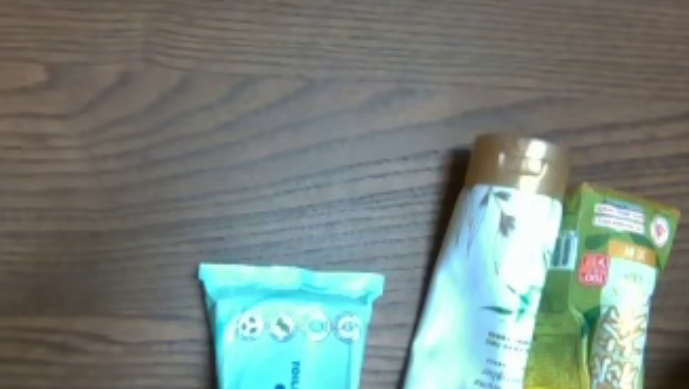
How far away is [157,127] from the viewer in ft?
1.110

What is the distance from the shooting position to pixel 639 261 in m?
0.326

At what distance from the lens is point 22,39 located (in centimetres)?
33.2

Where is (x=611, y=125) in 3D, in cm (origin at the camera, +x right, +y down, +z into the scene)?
(14.6, -3.7, 39.3)

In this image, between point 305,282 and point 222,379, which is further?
point 305,282

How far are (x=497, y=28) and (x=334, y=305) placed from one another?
7.07 inches

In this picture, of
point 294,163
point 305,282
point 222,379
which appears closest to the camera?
point 222,379

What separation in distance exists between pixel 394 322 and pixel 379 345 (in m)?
0.014

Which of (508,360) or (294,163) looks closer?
(508,360)

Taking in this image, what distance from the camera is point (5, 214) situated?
316 mm

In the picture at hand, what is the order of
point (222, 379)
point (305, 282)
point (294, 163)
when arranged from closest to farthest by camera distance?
1. point (222, 379)
2. point (305, 282)
3. point (294, 163)

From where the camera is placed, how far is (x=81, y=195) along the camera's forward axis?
325 millimetres

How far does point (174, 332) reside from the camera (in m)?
0.323

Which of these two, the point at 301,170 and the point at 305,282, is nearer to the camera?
the point at 305,282

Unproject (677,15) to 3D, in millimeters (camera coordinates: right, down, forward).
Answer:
(188, -101, 414)

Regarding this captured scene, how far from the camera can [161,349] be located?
0.321 meters

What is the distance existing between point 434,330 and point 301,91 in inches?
5.42

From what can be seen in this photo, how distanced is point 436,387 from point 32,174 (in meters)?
0.218

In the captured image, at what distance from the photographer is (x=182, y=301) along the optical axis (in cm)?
32.7

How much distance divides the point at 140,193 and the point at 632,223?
0.771 feet

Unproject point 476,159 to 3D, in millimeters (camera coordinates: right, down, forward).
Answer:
(62, -16, 336)

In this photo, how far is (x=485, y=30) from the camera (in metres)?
0.386

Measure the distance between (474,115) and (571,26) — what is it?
0.259ft
